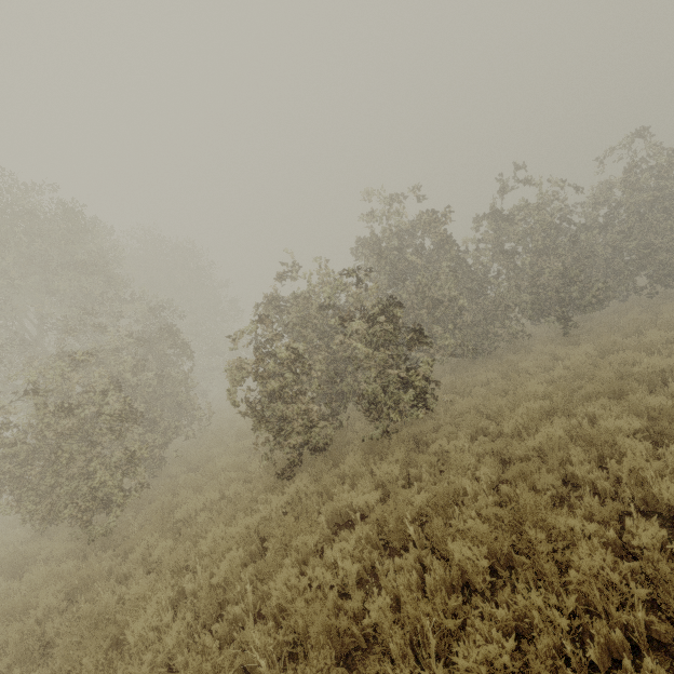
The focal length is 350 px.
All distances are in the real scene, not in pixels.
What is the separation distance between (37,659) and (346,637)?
453 cm

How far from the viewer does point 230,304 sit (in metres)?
33.0

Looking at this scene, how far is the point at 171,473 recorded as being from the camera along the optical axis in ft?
37.7

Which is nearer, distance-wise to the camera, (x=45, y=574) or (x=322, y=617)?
(x=322, y=617)

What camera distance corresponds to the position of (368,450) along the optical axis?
27.3 ft

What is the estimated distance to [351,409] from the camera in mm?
12395

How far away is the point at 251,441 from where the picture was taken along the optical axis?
1225 centimetres

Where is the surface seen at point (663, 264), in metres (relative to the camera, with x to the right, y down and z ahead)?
(13.12, -2.92, 13.84)

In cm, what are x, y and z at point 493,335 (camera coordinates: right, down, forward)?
(613, -5, 1357)

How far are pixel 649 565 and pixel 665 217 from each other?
16.1 m

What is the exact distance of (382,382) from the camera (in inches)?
315

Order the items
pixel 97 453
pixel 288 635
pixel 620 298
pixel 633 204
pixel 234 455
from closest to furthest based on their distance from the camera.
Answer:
pixel 288 635 < pixel 97 453 < pixel 234 455 < pixel 633 204 < pixel 620 298

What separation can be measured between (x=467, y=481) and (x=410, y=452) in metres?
2.15

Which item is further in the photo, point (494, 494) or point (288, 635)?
point (494, 494)

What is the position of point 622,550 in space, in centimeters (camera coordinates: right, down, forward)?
(333, 249, 403)

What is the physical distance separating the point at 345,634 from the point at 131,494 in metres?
7.13

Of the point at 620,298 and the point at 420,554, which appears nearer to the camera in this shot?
the point at 420,554

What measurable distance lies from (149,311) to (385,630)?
1385 centimetres

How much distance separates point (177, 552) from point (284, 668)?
365 cm

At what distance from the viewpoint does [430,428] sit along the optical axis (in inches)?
334

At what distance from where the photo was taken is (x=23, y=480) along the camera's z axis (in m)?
8.11

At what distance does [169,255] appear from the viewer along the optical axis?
27.5 meters

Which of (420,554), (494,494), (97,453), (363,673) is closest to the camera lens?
(363,673)
